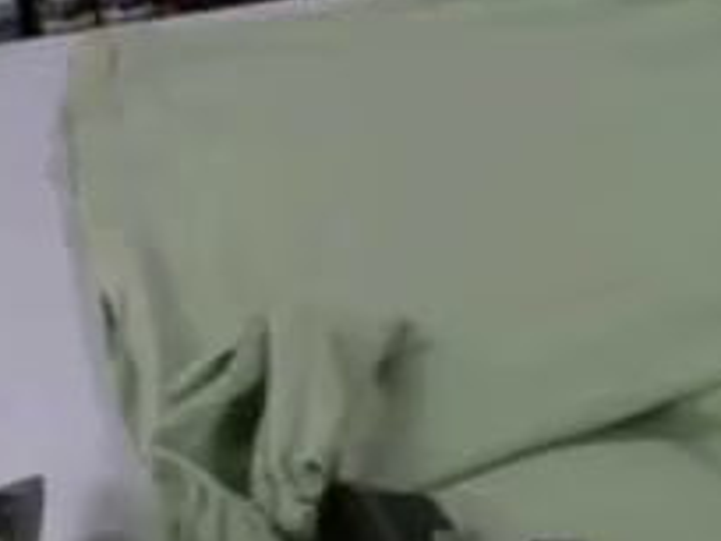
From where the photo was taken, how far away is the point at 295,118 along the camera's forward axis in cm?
40.0

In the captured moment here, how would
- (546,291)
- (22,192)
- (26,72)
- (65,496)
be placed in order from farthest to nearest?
(26,72) → (22,192) → (546,291) → (65,496)

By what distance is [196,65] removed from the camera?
1.457 feet

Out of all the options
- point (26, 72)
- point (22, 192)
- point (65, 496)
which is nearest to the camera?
point (65, 496)

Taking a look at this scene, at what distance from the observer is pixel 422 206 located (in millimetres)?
345

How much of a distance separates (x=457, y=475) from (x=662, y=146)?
158 mm

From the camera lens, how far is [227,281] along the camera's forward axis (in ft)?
1.033

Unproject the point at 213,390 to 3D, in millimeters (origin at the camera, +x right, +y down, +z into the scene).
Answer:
(-34, 27, 263)

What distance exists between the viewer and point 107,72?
439 millimetres

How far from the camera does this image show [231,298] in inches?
12.12

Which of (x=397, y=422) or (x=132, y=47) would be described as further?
(x=132, y=47)

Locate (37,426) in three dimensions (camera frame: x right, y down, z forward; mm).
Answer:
(-77, 37, 269)

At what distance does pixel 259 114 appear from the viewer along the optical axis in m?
0.404

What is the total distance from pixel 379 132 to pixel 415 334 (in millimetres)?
113

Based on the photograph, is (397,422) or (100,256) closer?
(397,422)

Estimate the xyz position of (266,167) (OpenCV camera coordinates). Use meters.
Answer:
(-0.031, -0.032, 0.371)

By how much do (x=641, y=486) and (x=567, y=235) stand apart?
0.097 meters

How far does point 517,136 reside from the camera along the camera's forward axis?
1.249ft

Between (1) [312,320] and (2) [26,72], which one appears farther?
(2) [26,72]

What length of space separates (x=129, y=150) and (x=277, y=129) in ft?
0.165

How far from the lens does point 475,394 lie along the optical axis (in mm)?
270

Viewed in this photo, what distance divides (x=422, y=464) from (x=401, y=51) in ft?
0.734

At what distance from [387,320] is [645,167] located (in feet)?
0.358
